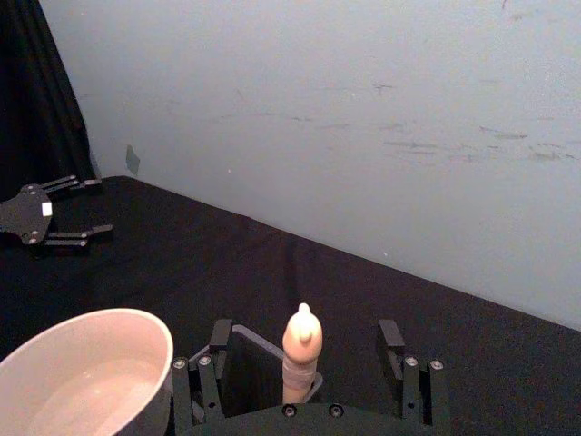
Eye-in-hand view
Let me know the depth of the handle seen at (301, 349). Measure in centimetres. approximately 14.8 centimeters
Straight-line distance, pixel (141, 70) to pixel (41, 279)? Measure in centimetres. approximately 39.7 centimeters
What is the distance between the camera and the dark curtain seen at (36, 82)? Measure in centimetres. approximately 81.6 centimeters
Pixel (489, 391) — depth? Measure in centimetres. approximately 29.6 centimeters
how far behind pixel (527, 360), depth-wise, is pixel (107, 258)? Measure in centimetres. approximately 21.5 centimeters
distance camera pixel (569, 171)
Measure in centimetres. approximately 30.6 centimeters
Kindly provide the distance between the dark curtain seen at (36, 82) and the handle seen at (301, 349). Measure in centimetres. approximately 96.2 centimeters
